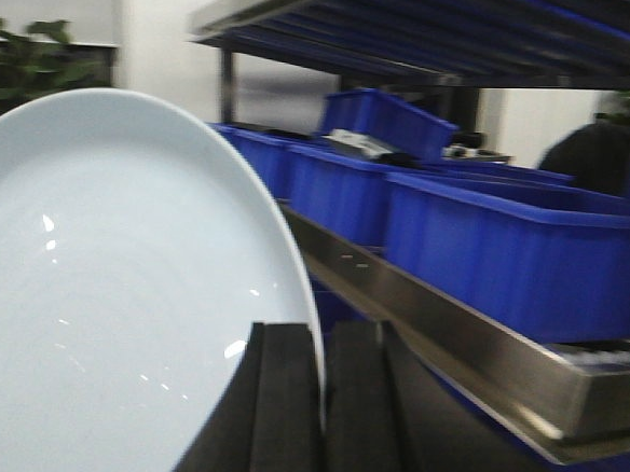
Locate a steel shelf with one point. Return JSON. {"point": [448, 317]}
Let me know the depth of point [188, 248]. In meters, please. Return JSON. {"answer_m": 0.176}
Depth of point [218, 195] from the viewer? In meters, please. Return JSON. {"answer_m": 0.172}
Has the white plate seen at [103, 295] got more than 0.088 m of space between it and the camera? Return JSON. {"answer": true}
